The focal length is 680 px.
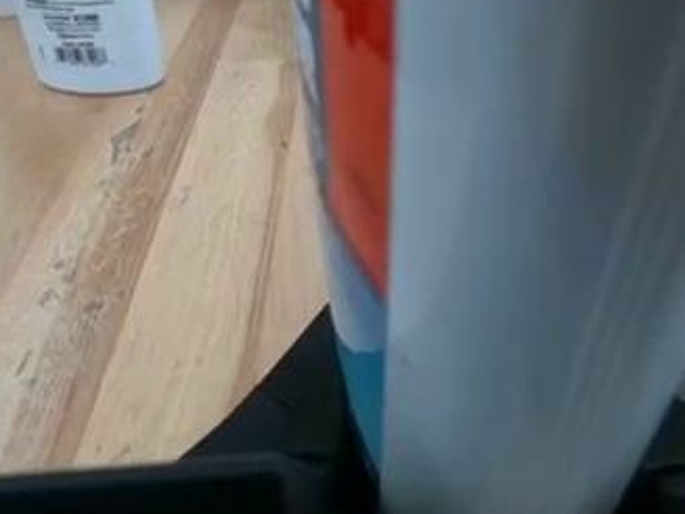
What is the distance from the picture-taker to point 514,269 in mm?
48

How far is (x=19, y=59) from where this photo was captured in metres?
0.380

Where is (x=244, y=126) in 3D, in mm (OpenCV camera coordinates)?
(-47, -62, 325)

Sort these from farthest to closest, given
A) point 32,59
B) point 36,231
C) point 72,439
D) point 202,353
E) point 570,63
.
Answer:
1. point 32,59
2. point 36,231
3. point 202,353
4. point 72,439
5. point 570,63

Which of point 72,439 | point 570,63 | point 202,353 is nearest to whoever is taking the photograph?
point 570,63

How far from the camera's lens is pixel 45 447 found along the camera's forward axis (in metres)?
0.201

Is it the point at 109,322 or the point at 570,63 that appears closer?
the point at 570,63

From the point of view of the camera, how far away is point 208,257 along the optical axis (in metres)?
0.259

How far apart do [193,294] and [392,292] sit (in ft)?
0.647

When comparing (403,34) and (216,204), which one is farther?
(216,204)

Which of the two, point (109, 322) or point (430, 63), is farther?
point (109, 322)

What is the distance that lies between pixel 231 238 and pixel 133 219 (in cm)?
4.2

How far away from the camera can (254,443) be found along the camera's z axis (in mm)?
65

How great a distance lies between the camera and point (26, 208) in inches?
11.09

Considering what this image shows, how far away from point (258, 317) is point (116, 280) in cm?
5.6

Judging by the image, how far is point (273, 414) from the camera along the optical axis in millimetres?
71

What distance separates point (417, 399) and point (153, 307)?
0.196 metres

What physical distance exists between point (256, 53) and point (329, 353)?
329mm

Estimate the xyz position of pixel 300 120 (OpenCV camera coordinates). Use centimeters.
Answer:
(-2.0, -6.6, 33.0)

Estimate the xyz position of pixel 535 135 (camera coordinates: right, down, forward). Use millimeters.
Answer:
(12, -8, 42)

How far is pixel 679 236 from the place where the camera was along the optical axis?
0.045 m

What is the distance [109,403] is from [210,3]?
30.9 centimetres

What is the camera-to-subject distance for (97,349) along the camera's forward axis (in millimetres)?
227
